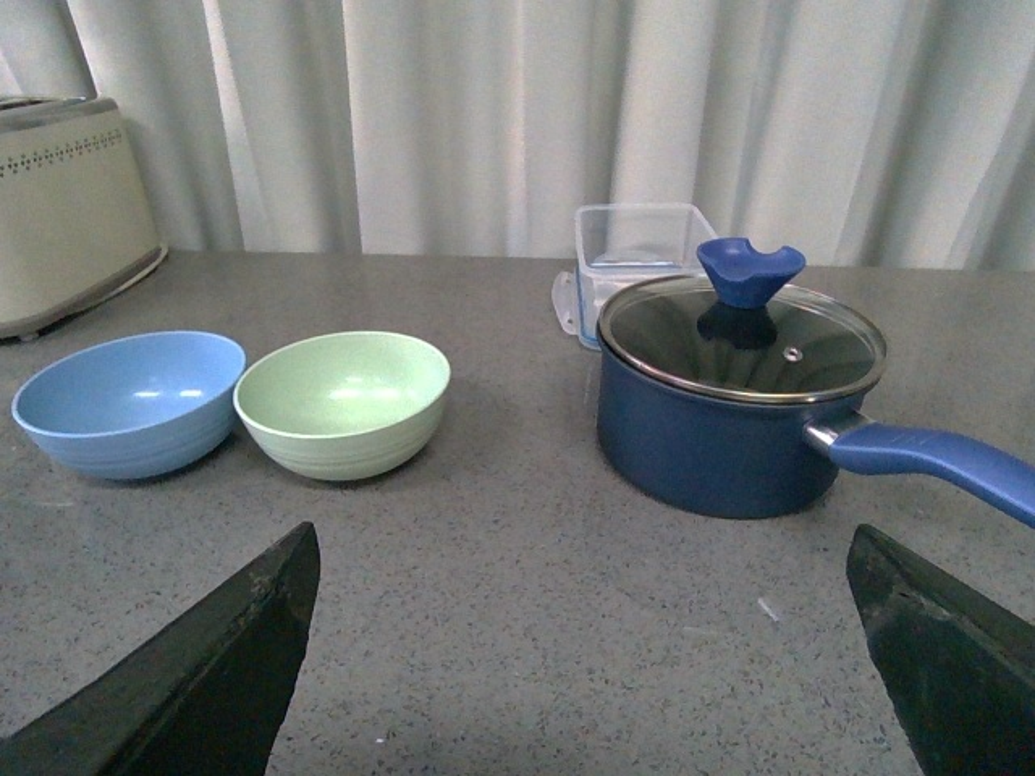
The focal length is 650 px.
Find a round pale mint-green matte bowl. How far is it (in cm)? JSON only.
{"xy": [343, 403], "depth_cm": 46.4}
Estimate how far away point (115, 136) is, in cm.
66.7
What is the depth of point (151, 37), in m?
0.689
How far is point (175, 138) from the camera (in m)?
0.743
